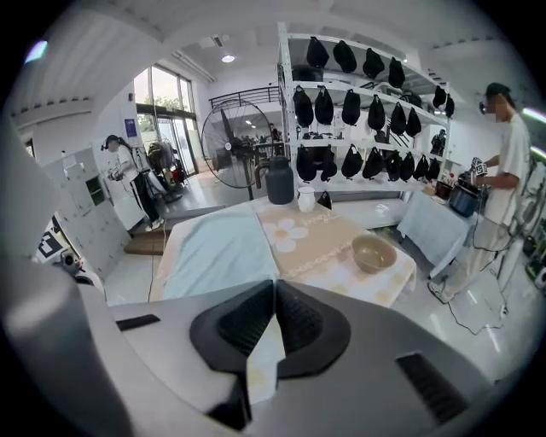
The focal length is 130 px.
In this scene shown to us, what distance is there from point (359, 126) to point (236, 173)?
1.191 metres

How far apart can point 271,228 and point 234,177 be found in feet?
3.216

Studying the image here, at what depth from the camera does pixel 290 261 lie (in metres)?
0.342

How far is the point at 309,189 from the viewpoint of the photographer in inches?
20.82

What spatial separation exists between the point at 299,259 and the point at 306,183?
82.0cm

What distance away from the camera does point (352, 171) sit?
0.919 metres

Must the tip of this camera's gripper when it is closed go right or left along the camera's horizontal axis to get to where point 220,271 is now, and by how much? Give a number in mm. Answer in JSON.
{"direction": "left", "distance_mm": 149}

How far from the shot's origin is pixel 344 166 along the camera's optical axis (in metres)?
0.950

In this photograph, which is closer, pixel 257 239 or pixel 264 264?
pixel 264 264

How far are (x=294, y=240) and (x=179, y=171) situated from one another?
438.3 cm

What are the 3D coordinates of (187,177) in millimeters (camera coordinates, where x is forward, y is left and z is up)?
(3857, 3070, 1343)

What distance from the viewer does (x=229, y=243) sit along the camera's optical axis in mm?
429

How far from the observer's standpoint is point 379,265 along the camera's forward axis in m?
0.265

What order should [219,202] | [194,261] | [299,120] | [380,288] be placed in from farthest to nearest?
1. [219,202]
2. [299,120]
3. [194,261]
4. [380,288]

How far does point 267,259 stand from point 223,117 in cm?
120.2

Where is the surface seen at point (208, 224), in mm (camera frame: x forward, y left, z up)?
(534, 299, -37)

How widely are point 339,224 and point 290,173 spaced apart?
12.06 inches

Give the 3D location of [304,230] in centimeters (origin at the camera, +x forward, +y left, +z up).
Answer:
(45.3, -10.5, -4.8)

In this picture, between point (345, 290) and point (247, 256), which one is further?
point (247, 256)

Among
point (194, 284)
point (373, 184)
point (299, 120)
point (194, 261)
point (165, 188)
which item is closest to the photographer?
point (194, 284)

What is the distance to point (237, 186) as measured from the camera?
1300 mm

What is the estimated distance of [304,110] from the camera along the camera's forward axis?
0.695 m

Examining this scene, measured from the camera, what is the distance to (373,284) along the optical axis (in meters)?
0.242

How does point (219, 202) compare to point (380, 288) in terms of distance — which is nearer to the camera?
point (380, 288)

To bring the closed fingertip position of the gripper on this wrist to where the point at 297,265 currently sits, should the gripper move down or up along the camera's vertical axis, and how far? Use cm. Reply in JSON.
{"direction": "down", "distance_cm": 7.7}

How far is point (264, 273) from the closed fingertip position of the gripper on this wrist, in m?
0.233

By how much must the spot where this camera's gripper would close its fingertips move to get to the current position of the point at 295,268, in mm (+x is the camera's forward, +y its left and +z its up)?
(215, -59, -83)
